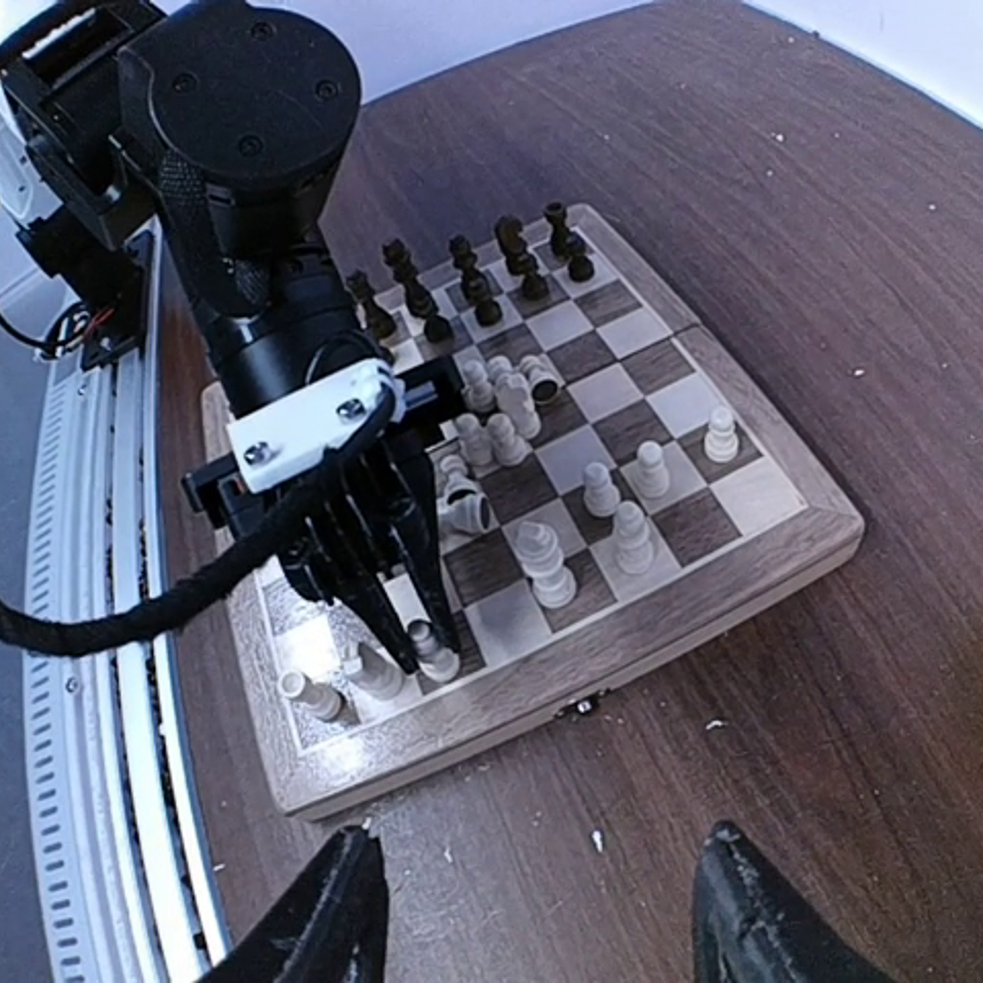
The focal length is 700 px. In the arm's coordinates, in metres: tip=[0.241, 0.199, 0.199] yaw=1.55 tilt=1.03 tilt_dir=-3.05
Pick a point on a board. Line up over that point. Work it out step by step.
Board: pixel (752, 527)
Where the gripper would land: (626, 886)
Offset right in the picture: about 0.067 m
Offset up in the picture: about 0.142 m
Picture right, in the arm's axes = (cos(yaw), sin(yaw)) = (cos(1.55), sin(1.55)) = (0.021, 1.000)
Picture up, in the arm's axes = (-sin(yaw), cos(yaw)) = (-1.000, 0.021)
Move = offset right * picture right + offset up * picture up = 0.067 * (0.021, 1.000) + 0.142 * (-1.000, 0.021) = (-0.141, 0.070) m
New position = tip + move = (0.241, 0.199) + (-0.141, 0.070) = (0.100, 0.269) m
Length of the move = sqrt((-0.141)^2 + 0.070^2) = 0.157 m
Already lined up (within 0.02 m)? 0.157 >= 0.02, so no
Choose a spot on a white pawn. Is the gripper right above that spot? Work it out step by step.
White pawn: pixel (603, 500)
Where the gripper would land: (626, 886)
Offset right in the picture: about 0.004 m
Offset up in the picture: about 0.160 m
Picture right, in the arm's axes = (cos(yaw), sin(yaw)) = (cos(1.55), sin(1.55)) = (0.021, 1.000)
Picture up, in the arm's axes = (-sin(yaw), cos(yaw)) = (-1.000, 0.021)
Move = offset right * picture right + offset up * picture up = 0.004 * (0.021, 1.000) + 0.160 * (-1.000, 0.021) = (-0.160, 0.007) m
New position = tip + move = (0.241, 0.199) + (-0.160, 0.007) = (0.081, 0.206) m
Length of the move = sqrt((-0.160)^2 + 0.007^2) = 0.160 m
Lined up (within 0.02 m)? 0.160 >= 0.02, so no
